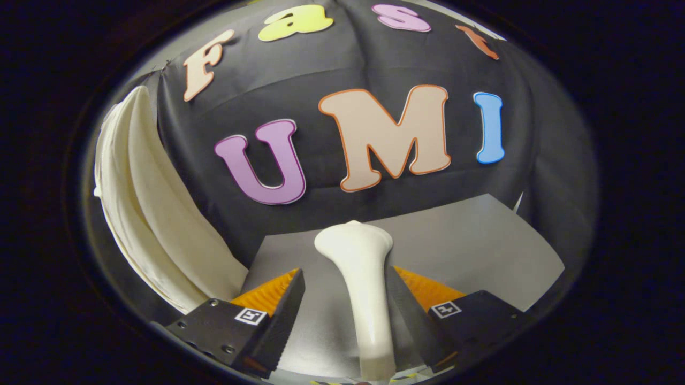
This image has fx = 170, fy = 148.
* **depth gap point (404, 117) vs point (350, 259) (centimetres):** 13.6
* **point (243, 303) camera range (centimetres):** 6.9
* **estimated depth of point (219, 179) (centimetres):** 48.1
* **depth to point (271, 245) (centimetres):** 35.9
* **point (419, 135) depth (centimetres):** 39.4
